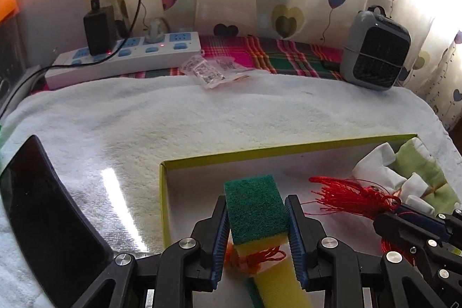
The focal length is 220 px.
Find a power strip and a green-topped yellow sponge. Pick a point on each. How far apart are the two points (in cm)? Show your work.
Power strip: at (124, 58), depth: about 23.5 cm
Green-topped yellow sponge: at (256, 209), depth: about 10.1 cm
Gap across the image: about 23.2 cm
Depth gap = 23.5 - 10.1 = 13.4 cm
Total distance = sqrt(gap across the image^2 + depth gap^2) = sqrt(23.2^2 + 13.4^2) = 26.8 cm
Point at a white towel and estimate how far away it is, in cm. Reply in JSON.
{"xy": [187, 118], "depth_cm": 20.2}
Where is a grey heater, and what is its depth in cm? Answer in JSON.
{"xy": [375, 51], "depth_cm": 28.6}
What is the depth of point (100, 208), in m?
0.127
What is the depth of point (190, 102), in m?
0.217
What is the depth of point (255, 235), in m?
0.094
